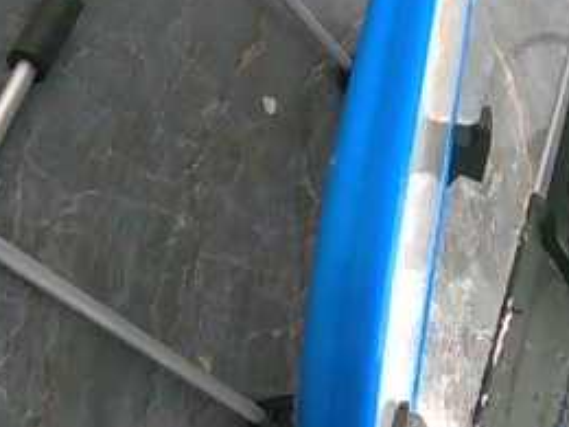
the point at (200, 292) depth value: 25 cm
farther target (the point at (550, 49), the point at (270, 410)): The point at (550, 49)
lens-to-point at (16, 36) distance: 23 cm
